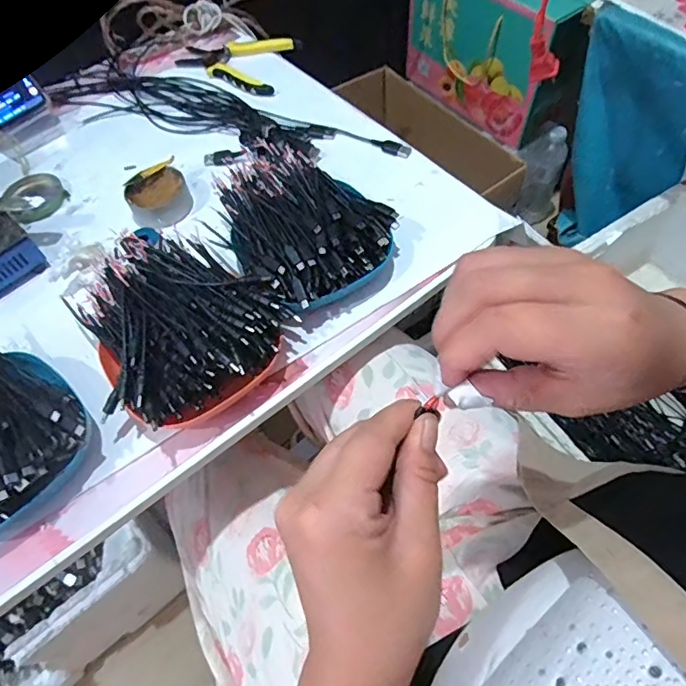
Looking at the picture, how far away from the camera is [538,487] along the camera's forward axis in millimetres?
398

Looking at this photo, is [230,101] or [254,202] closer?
[254,202]

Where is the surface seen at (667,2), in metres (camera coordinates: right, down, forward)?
(0.413, -0.434, 0.648)

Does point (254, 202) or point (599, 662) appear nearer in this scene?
point (599, 662)

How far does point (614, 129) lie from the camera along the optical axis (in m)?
0.747

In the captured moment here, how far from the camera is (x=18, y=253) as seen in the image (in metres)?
0.496

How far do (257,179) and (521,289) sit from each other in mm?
354

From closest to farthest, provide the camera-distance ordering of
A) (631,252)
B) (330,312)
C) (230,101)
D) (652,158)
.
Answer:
(330,312)
(230,101)
(652,158)
(631,252)

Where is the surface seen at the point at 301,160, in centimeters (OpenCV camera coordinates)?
(-4.1, -18.2, 50.7)

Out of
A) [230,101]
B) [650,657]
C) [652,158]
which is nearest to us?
[650,657]

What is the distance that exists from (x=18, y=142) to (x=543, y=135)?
2.897ft

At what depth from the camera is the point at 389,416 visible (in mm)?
230

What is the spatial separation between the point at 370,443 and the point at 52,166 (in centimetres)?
58.3

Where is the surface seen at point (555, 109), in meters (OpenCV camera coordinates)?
(0.394, -0.433, 0.943)

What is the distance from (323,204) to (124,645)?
0.757 metres

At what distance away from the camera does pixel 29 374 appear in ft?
1.348

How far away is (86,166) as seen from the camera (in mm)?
596

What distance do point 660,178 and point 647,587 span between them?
0.748m

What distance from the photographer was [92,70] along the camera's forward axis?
2.189 feet

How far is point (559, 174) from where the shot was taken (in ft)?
3.407

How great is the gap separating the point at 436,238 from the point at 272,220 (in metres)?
0.161

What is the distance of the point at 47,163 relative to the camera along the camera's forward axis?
0.607m

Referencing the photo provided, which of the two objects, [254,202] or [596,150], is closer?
[254,202]
